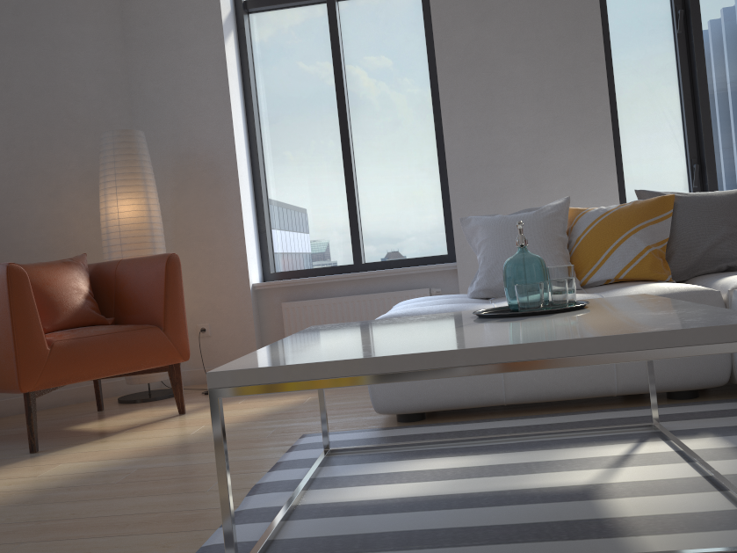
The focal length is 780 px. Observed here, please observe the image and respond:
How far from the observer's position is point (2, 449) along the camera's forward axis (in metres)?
3.41

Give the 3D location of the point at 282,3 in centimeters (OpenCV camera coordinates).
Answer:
(-58, -183, 525)

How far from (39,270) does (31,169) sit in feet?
3.66

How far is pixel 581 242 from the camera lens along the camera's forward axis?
354cm

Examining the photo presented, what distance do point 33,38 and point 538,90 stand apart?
3013mm

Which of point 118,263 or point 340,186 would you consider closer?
point 118,263

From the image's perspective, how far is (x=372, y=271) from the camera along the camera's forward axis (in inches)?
195

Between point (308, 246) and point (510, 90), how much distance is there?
1693 millimetres

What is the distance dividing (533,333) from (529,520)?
454mm

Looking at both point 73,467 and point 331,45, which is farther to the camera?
point 331,45

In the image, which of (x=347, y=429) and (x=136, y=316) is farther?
(x=136, y=316)

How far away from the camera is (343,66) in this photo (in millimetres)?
5203

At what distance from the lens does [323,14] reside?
5.28 meters

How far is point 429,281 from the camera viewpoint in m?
4.93

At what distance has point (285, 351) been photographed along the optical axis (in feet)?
5.91

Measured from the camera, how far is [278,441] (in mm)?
2958

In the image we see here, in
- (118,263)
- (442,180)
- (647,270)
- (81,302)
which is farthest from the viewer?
(442,180)

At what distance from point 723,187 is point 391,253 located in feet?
7.20

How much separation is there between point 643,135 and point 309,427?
3.17 m

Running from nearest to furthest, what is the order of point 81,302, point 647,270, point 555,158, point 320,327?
point 320,327 → point 647,270 → point 81,302 → point 555,158

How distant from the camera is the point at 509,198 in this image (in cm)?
471

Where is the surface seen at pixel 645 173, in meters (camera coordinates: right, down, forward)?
(1.81, -0.67, 5.06)

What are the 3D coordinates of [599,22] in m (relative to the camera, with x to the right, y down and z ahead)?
(1.38, -1.51, 4.62)
